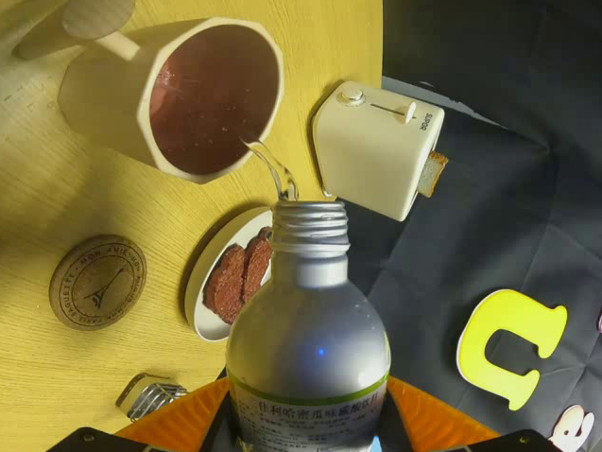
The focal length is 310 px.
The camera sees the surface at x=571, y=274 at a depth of 58.7cm.
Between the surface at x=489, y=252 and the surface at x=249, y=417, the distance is 72.6cm.
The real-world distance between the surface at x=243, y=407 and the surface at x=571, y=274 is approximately 89.7cm.
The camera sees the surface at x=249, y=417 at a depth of 9.2cm.
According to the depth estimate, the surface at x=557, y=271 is 59.7cm from the camera.
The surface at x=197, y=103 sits 15.8cm from the camera.
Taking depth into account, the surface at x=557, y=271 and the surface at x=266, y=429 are 85.2cm apart.
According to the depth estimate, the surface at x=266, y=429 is 8.7cm from the camera.
